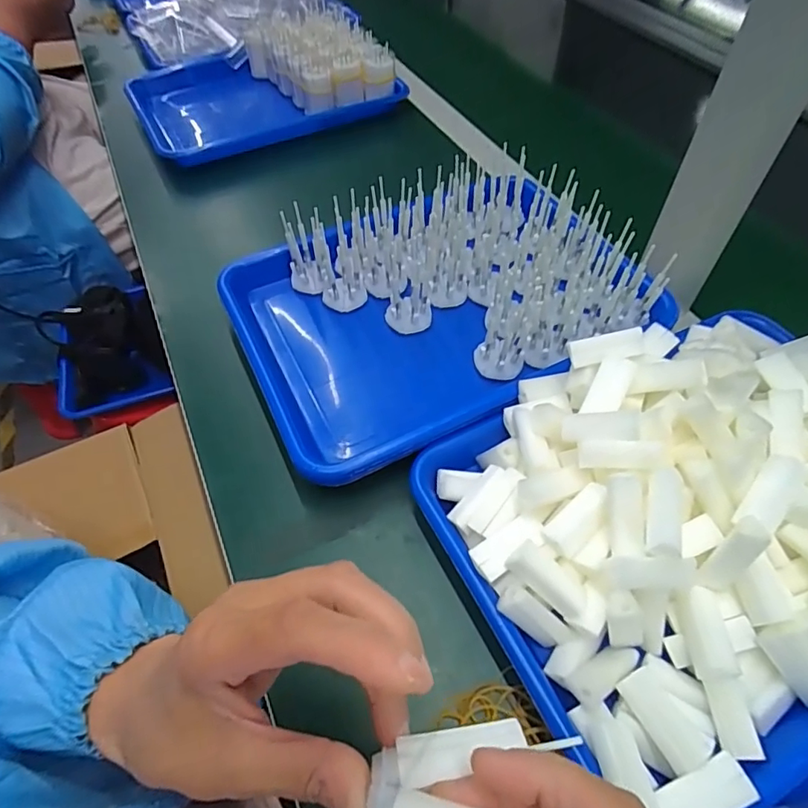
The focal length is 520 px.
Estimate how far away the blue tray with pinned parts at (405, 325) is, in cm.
43.5
